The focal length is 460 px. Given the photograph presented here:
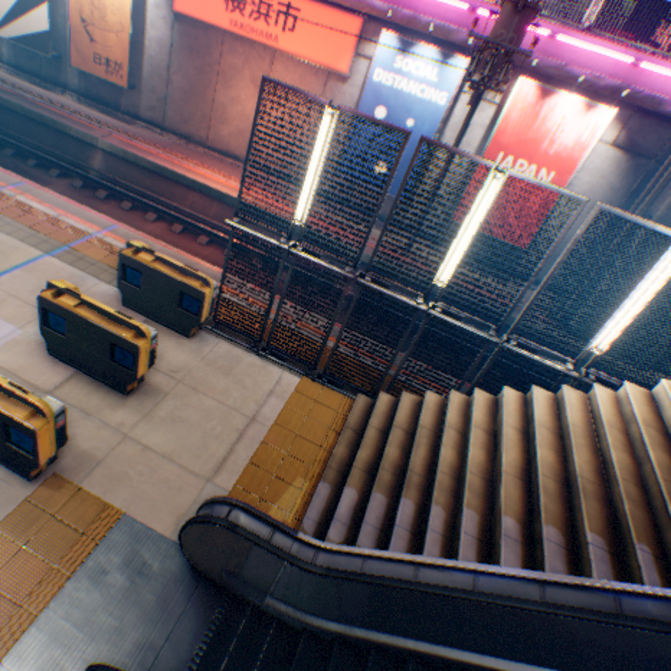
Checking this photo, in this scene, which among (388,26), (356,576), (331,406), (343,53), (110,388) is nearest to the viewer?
(356,576)

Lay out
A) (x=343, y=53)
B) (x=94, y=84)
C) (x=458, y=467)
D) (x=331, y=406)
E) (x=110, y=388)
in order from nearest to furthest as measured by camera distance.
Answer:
(x=458, y=467) → (x=110, y=388) → (x=331, y=406) → (x=343, y=53) → (x=94, y=84)

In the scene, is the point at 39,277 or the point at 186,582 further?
the point at 39,277

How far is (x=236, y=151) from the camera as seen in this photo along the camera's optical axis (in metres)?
17.5

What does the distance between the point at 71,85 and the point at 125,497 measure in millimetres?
19163

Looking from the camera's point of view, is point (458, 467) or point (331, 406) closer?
point (458, 467)

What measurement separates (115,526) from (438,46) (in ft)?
49.8

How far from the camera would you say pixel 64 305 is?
22.7 feet

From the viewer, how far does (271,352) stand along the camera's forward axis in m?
9.51

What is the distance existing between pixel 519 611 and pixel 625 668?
0.94 metres

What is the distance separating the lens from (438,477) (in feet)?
22.1

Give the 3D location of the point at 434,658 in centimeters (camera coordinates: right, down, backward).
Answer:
(102, 344, -502)

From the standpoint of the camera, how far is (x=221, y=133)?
17357 millimetres

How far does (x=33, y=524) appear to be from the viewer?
5460mm

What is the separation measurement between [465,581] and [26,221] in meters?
11.8

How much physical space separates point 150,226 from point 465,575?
540 inches

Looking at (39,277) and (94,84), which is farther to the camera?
(94,84)

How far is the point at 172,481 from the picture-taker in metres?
6.59

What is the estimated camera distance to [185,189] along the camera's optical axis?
15868 mm

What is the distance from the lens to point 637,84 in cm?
1378

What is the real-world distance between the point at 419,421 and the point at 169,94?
636 inches

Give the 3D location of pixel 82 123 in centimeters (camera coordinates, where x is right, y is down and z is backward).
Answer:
(-957, -800, -1649)

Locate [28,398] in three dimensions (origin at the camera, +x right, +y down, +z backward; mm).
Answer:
(-3760, 766, -5253)
